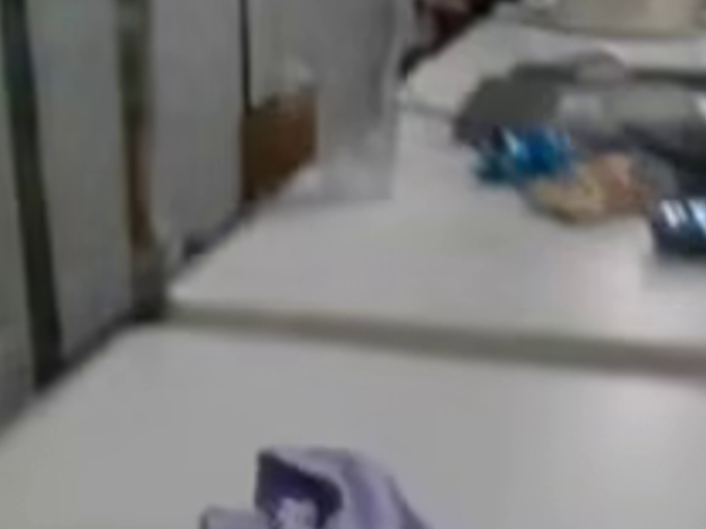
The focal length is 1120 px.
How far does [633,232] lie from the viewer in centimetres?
80.8

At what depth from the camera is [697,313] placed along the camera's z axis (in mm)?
646

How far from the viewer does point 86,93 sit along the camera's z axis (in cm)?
217.9

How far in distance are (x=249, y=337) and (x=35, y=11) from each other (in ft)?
5.08

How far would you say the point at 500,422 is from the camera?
50.2cm

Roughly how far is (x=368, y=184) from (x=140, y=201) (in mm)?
245

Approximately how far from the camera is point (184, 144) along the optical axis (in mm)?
2775

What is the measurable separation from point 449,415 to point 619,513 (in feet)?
0.35

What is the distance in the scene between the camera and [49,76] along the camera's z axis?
6.658ft

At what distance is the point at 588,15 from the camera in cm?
215.6

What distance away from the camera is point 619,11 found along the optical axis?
6.939 feet

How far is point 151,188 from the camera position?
70.4 cm

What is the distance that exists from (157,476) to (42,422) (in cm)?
7.6

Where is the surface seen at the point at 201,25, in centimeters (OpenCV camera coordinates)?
(-37.2, -57.1, 280.1)

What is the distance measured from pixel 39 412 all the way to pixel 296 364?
0.13 metres

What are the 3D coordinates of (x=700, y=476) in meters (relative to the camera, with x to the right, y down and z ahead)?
(0.141, 0.087, 0.456)

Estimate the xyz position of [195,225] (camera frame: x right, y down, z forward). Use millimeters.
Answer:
(-414, -95, 2934)
